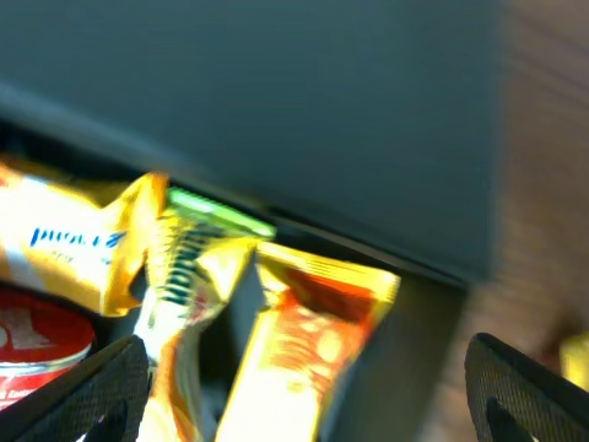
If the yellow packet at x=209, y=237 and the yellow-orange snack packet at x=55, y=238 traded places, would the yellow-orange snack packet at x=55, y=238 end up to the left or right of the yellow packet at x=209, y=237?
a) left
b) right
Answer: b
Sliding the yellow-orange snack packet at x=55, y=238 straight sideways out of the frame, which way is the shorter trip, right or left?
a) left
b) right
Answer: a
